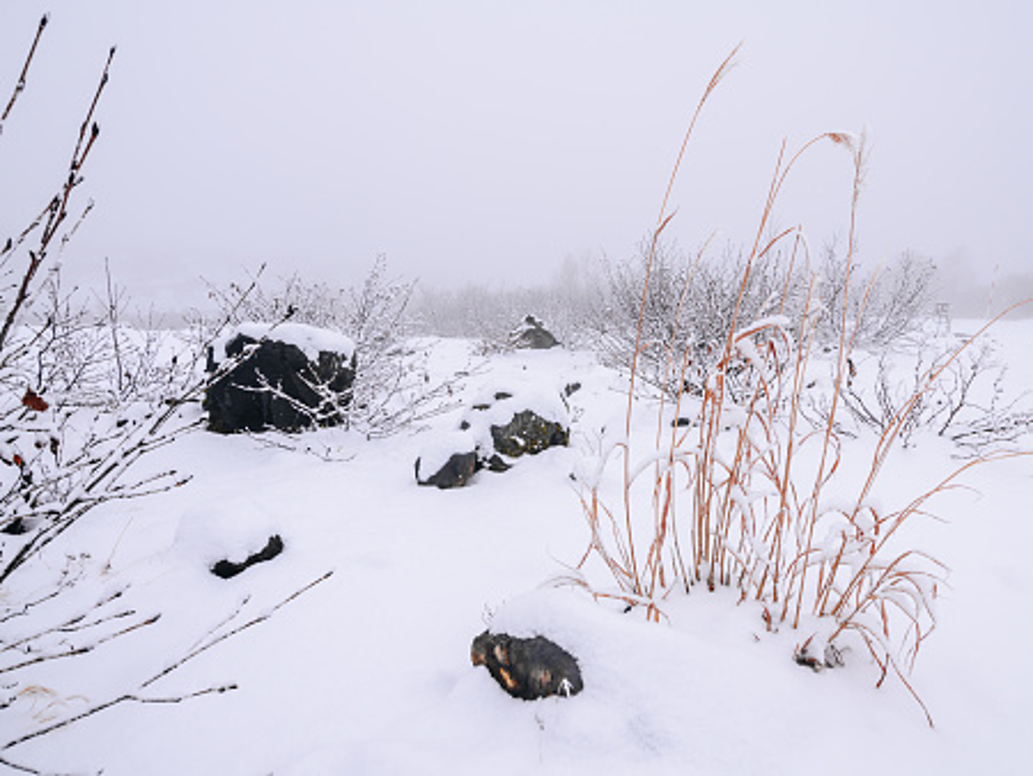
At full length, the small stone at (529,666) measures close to 27 cm.
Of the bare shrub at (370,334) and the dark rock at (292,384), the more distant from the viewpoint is the bare shrub.
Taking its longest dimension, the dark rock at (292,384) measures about 80 cm.
